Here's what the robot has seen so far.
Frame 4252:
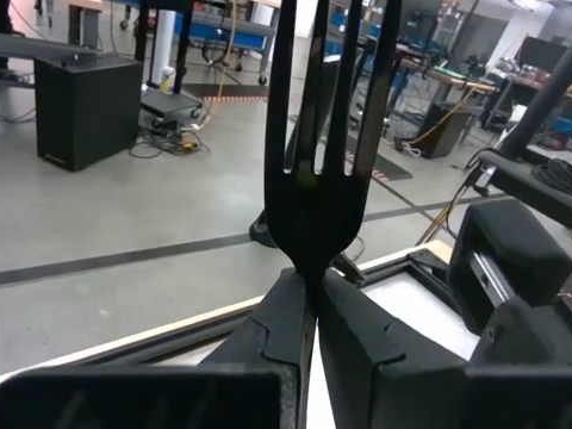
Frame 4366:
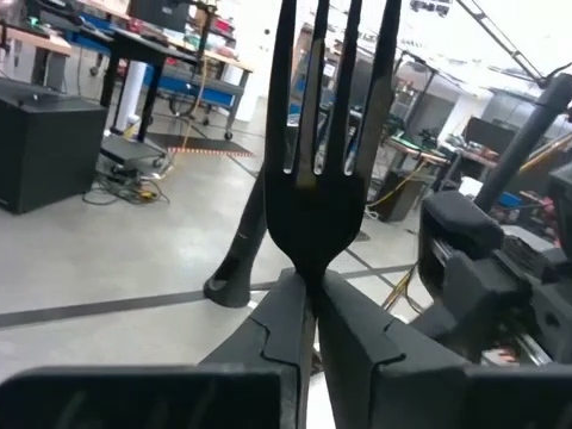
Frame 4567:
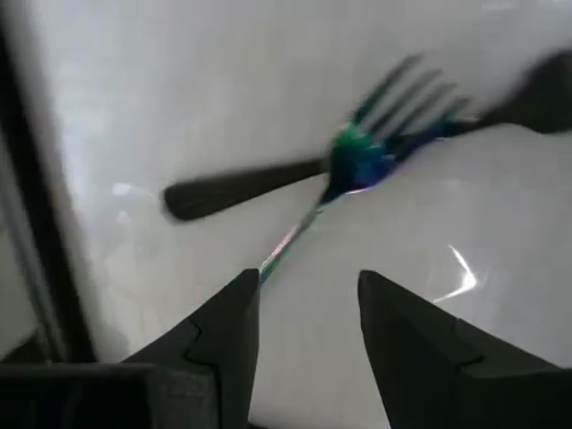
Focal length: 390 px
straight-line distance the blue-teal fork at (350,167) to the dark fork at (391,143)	0.017 metres
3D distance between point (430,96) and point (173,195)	0.112 metres
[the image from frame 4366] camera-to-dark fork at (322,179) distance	0.096 metres
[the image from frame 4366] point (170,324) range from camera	1.670 metres
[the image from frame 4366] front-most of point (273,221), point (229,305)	point (273,221)
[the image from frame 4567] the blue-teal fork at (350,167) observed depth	0.142 metres
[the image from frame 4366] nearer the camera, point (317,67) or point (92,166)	point (317,67)
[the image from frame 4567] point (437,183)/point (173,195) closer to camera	point (437,183)
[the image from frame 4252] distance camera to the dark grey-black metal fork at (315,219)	0.098 metres
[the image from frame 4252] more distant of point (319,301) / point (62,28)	point (62,28)
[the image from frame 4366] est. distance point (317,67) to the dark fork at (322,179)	0.027 metres
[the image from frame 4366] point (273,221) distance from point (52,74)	2.703 metres
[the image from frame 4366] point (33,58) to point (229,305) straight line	2.148 metres
